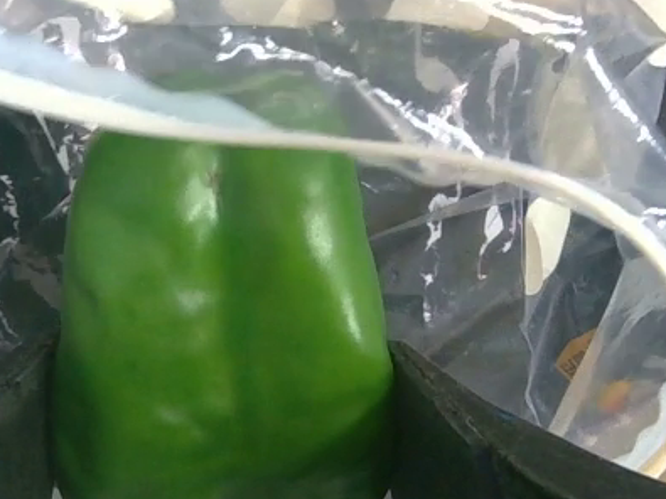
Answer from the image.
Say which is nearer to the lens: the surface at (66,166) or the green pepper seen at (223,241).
green pepper seen at (223,241)
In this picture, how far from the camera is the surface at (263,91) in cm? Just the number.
11.1
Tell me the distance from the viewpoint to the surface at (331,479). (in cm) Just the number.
12.2
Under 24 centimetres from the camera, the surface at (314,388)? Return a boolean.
True
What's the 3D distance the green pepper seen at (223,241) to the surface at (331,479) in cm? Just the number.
4.4
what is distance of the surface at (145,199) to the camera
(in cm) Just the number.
11.0
